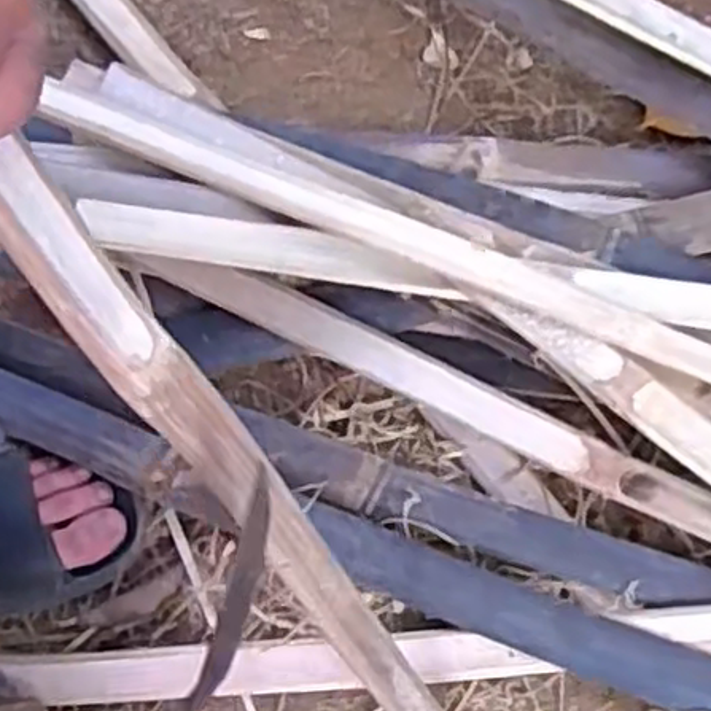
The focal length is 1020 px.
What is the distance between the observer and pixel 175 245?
593mm

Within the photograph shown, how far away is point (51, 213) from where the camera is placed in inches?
12.45

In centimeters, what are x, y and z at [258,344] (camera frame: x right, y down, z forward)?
(-6.3, -0.6, 65.0)

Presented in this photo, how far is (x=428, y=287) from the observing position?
0.60m

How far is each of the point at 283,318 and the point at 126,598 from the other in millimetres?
199

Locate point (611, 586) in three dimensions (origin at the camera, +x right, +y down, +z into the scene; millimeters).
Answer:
(152, 139, 608)

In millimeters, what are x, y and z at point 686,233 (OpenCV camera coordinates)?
(208, -76, 662)

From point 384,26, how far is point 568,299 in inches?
12.25

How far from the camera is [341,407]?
0.65m

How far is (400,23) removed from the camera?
0.79 m

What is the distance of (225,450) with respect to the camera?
0.39 metres

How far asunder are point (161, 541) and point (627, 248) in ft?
1.12

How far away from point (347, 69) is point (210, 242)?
0.24m

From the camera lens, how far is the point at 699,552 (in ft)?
2.05

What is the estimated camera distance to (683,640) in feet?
1.94

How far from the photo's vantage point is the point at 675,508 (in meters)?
0.60

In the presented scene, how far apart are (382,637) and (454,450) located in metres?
0.17

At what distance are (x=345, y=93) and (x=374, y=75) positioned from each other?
0.088 ft
